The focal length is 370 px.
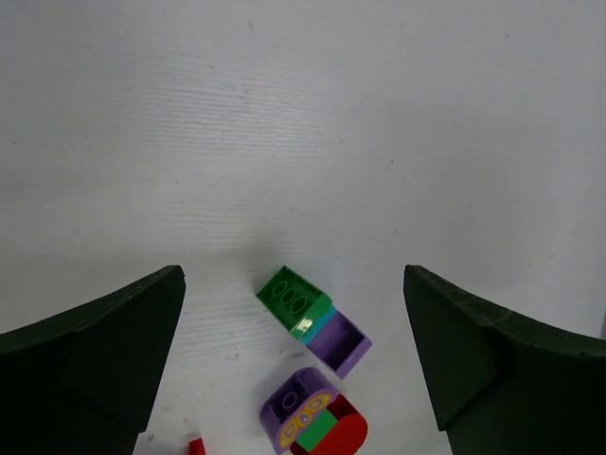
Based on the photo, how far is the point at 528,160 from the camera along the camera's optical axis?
0.37 m

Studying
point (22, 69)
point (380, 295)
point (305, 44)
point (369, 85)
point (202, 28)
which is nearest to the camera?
point (22, 69)

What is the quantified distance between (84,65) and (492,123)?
0.33 m

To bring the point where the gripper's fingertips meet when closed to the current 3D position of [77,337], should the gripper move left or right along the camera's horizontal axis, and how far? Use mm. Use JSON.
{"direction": "left", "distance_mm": 46}

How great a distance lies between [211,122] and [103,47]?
0.07 meters

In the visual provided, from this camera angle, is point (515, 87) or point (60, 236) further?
point (515, 87)

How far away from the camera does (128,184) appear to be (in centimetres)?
22.1

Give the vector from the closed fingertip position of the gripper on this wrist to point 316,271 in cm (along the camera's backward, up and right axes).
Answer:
(-13.9, -1.4, 1.4)

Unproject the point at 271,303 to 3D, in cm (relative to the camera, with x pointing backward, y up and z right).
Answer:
(-25.4, -4.9, -2.4)

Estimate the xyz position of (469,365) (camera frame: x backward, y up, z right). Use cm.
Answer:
(-9.1, -3.3, 4.1)

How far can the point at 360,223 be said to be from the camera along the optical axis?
0.977 feet

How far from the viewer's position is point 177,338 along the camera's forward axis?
25.1 cm

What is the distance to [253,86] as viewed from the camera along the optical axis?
0.24 m

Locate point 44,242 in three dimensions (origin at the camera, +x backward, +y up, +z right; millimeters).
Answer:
(-208, -5, -148)

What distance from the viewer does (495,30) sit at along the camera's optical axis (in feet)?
1.06

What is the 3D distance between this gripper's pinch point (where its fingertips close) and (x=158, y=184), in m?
0.12

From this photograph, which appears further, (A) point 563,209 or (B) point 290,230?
(A) point 563,209

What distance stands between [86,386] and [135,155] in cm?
16.5

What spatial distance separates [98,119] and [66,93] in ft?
0.06

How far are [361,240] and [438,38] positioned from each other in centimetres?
17.5

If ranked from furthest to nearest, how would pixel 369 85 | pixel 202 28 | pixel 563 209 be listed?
pixel 563 209 → pixel 369 85 → pixel 202 28

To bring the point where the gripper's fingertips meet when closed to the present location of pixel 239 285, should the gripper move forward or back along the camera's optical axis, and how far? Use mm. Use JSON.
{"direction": "forward", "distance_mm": 114}

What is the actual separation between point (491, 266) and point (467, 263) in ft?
0.12

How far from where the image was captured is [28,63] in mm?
191

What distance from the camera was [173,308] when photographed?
14.2cm

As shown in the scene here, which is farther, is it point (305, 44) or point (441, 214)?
point (441, 214)

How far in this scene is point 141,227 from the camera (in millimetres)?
229
